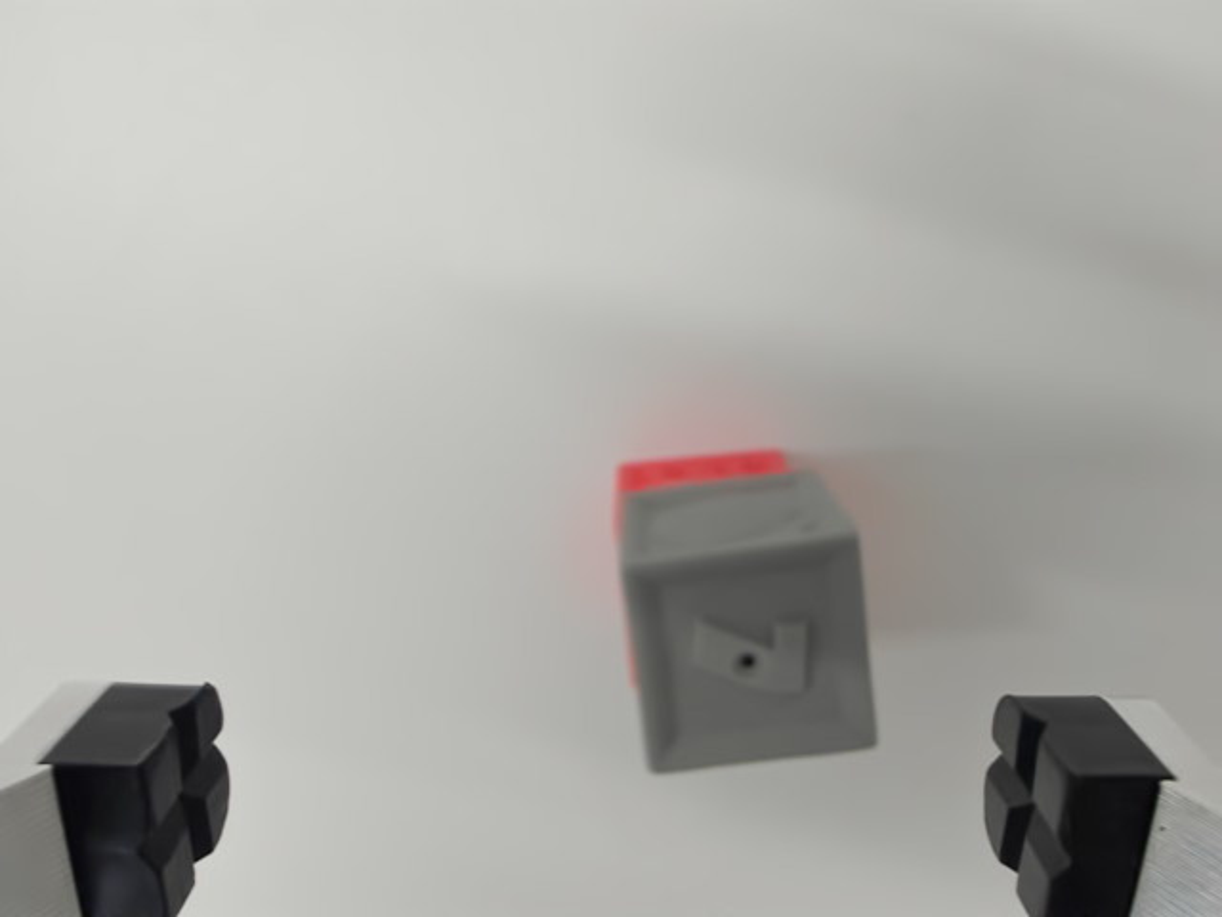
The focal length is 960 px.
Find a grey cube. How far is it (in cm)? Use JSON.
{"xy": [745, 593], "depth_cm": 21.7}
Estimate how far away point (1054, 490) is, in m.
0.318
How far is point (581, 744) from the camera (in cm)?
34.4
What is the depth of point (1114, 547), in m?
0.323
